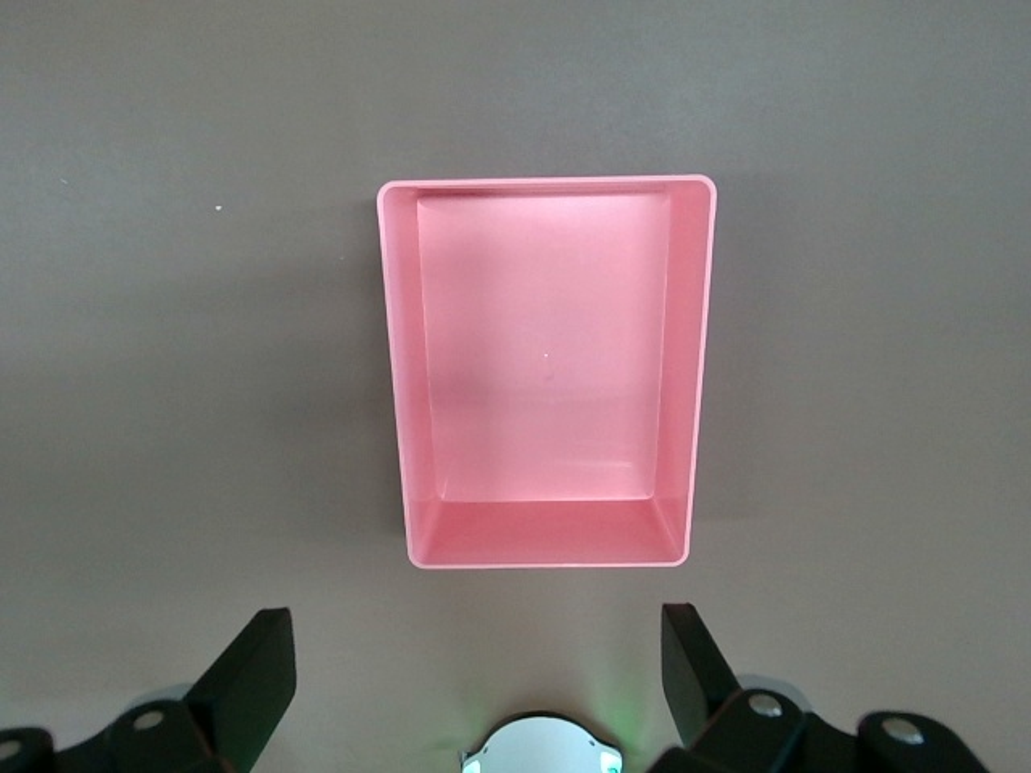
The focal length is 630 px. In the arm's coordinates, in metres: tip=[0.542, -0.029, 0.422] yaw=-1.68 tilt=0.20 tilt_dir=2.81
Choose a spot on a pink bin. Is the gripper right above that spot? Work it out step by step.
Pink bin: pixel (550, 298)
Going straight down, the gripper lands at: (522, 310)
Gap right in the image ≈ 0.024 m
Gap up in the image ≈ 0.011 m
Image right, in the arm's axes = (cos(yaw), sin(yaw)) = (cos(-1.68), sin(-1.68)) = (-0.109, -0.994)
Image up, in the arm's axes = (-sin(yaw), cos(yaw)) = (0.994, -0.109)
Move = gap right × image right + gap up × image up = 0.024 × (-0.109, -0.994) + 0.011 × (0.994, -0.109) = (0.008, -0.025) m
Goal = tip + move = (0.542, -0.029) + (0.008, -0.025) = (0.550, -0.054) m
Distance to move = √(0.008² + (-0.025)²) = 0.026 m
Lined up (within 0.02 m)? 0.026 ≥ 0.02, so no
